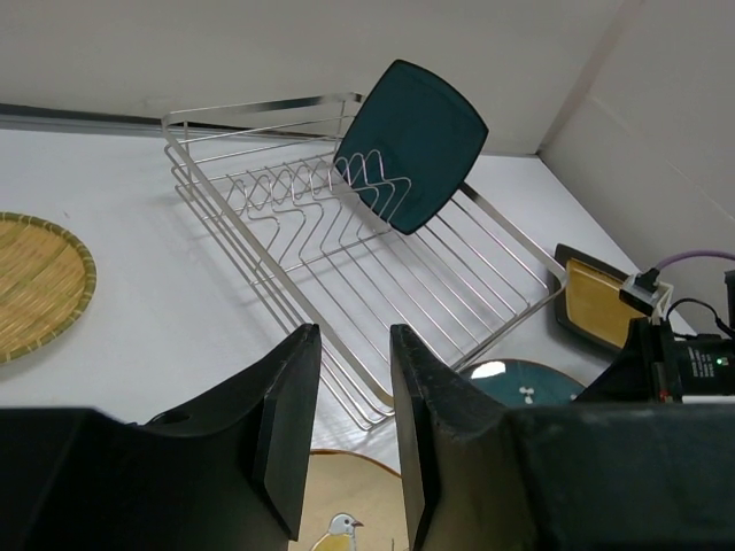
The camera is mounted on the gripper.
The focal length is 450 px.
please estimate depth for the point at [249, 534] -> about 0.076 meters
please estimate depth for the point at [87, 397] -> about 0.371 meters
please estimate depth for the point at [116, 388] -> about 0.383 meters
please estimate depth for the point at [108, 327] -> about 0.416 meters
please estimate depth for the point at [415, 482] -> about 0.085 meters
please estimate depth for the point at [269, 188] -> about 0.621 meters
